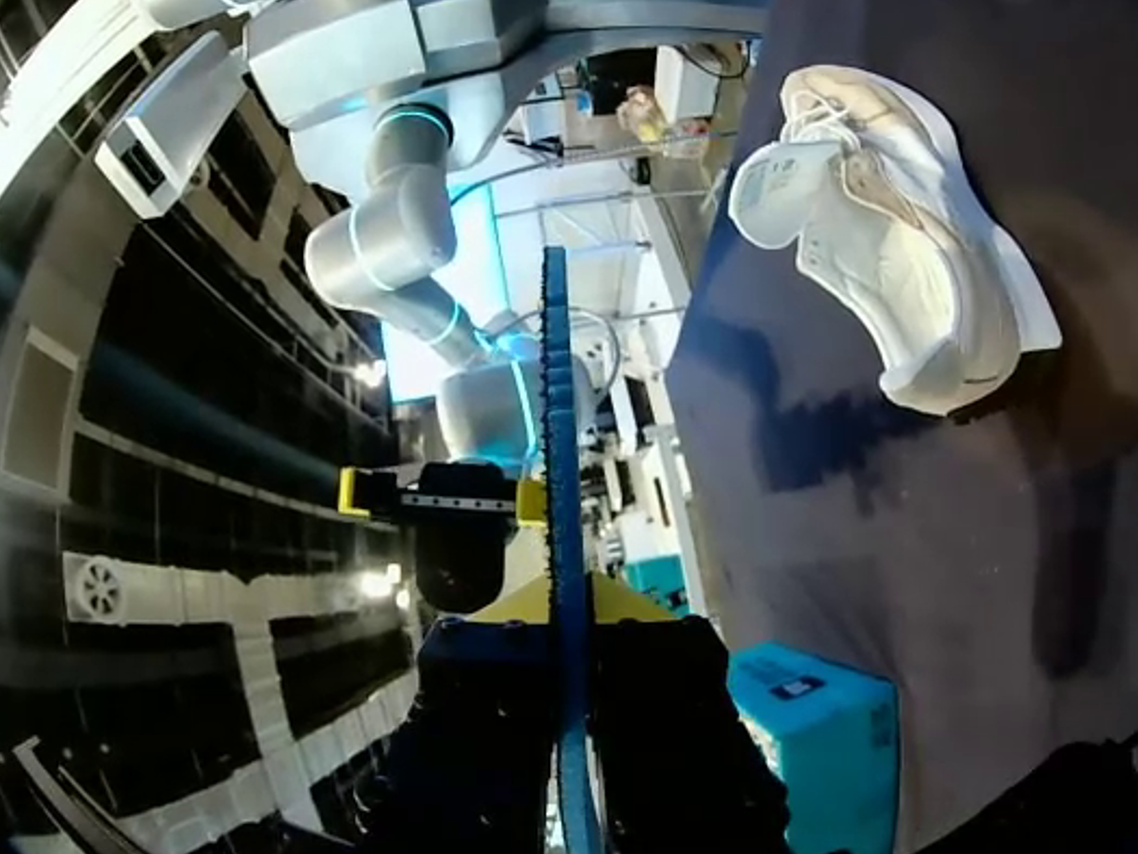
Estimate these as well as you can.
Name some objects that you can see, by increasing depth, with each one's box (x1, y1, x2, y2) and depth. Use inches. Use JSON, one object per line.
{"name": "white shoe", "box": [728, 67, 1062, 416], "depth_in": 7.2}
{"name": "blue box", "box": [620, 555, 689, 618], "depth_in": 59.4}

